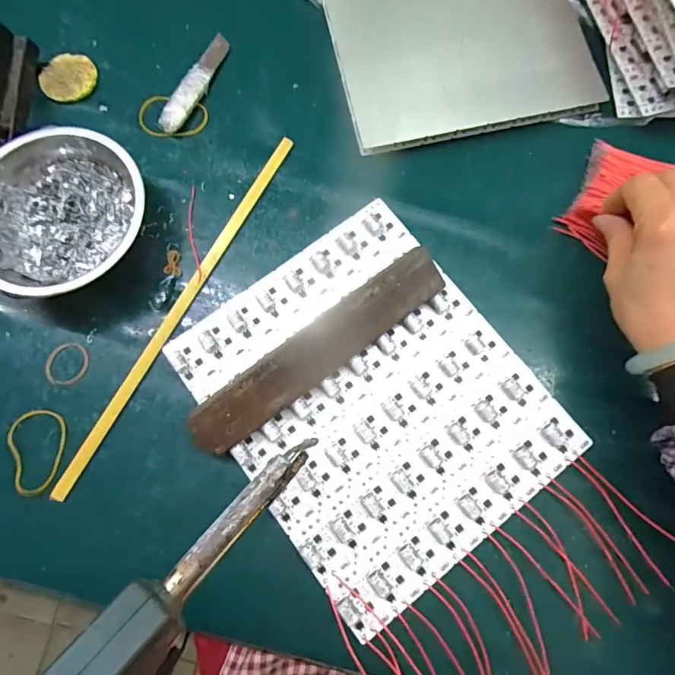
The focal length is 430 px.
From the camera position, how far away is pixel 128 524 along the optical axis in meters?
0.299

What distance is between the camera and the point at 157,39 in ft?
1.252

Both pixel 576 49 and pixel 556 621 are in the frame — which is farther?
pixel 576 49

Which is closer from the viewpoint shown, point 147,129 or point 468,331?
point 468,331

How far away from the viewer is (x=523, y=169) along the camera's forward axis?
1.157ft

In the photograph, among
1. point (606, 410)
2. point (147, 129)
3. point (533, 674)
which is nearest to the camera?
point (533, 674)

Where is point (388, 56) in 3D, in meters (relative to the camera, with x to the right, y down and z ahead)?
(0.042, -0.231, 0.355)

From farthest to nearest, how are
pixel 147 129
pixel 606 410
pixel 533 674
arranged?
pixel 147 129 → pixel 606 410 → pixel 533 674

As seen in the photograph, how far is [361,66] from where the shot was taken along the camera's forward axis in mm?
353

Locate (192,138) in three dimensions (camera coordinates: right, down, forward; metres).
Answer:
(-0.122, -0.167, 0.362)

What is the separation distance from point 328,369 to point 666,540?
247 mm

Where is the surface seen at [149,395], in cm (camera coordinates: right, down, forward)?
(-13.6, 4.2, 31.1)

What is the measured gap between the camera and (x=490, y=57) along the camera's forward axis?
0.360 metres

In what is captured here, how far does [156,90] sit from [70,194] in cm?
11.9

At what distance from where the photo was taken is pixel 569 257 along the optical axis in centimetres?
33.8

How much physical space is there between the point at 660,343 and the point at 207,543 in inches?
11.08

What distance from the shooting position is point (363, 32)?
1.162ft

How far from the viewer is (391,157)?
355 mm

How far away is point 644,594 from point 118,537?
1.147ft

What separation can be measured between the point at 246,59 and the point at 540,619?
48.1 centimetres

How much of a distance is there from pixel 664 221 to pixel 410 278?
15.0 centimetres

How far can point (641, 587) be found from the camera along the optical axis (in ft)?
0.911

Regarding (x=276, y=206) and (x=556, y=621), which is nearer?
(x=556, y=621)
